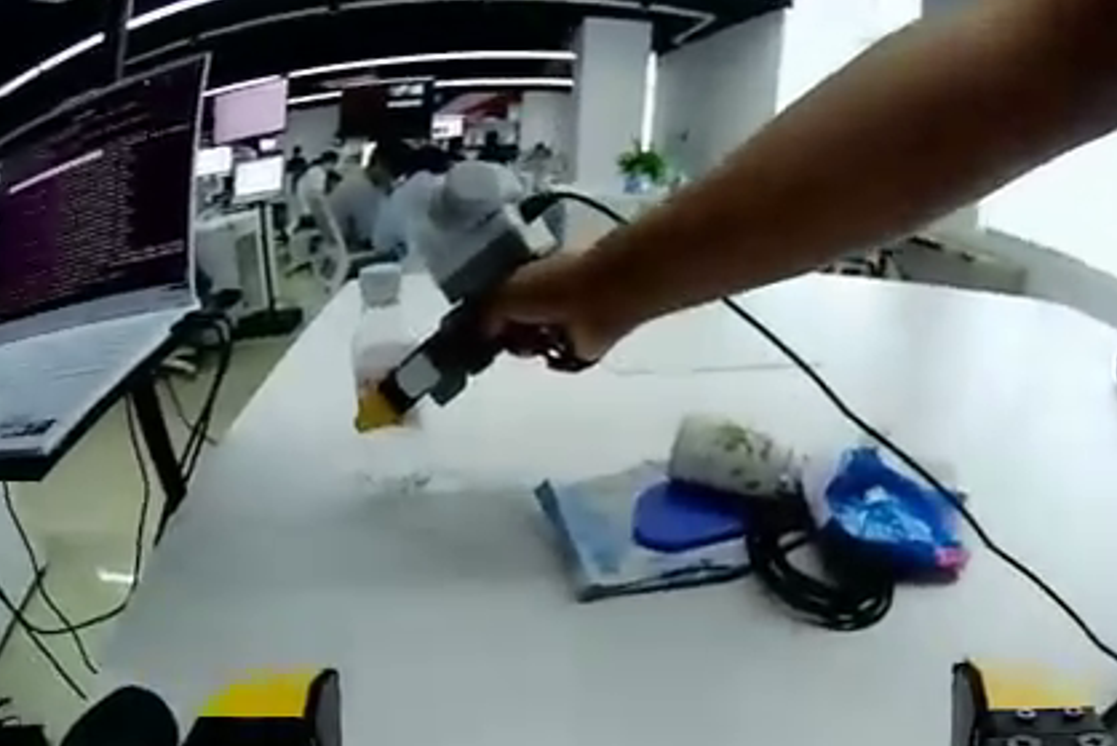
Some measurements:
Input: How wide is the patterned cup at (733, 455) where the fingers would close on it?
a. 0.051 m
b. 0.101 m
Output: a
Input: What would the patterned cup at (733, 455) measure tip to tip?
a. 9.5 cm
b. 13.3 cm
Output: a
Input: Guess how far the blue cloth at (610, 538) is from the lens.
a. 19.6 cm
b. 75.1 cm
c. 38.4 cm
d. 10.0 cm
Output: c
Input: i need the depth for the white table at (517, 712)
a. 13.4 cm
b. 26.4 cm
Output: b
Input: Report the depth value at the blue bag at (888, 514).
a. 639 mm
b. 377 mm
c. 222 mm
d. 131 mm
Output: b
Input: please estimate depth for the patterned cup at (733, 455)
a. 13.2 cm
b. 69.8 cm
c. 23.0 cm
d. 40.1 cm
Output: d
